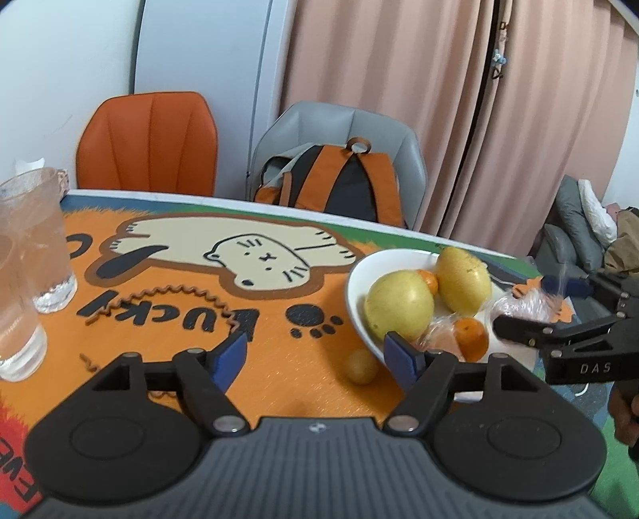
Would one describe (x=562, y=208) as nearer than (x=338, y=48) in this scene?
No

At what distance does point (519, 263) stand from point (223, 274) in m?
0.520

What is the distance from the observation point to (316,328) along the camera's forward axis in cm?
26.9

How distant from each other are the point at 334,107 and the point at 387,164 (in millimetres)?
266

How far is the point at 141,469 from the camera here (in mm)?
40

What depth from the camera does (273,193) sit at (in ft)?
2.261

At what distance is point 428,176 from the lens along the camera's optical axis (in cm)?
145.7

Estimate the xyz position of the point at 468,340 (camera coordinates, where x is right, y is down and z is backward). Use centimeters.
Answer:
(13.3, 6.5, -23.0)

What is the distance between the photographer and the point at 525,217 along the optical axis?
1583 mm

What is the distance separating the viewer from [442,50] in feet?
3.566

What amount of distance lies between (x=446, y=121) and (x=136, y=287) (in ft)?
5.010

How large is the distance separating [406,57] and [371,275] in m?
1.371

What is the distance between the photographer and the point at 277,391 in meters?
0.206

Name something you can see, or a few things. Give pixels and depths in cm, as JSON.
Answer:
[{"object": "backpack", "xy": [340, 188], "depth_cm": 68.4}, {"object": "plate", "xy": [360, 280], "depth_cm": 27.5}, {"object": "small yellow fruit", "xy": [362, 366], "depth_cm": 21.4}, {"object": "orange chair", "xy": [148, 144], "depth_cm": 80.3}]

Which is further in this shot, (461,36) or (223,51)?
(461,36)

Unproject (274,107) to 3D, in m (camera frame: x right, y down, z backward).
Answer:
(-0.167, -0.640, -1.076)

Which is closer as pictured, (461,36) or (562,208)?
(461,36)

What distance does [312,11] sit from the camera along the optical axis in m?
1.010
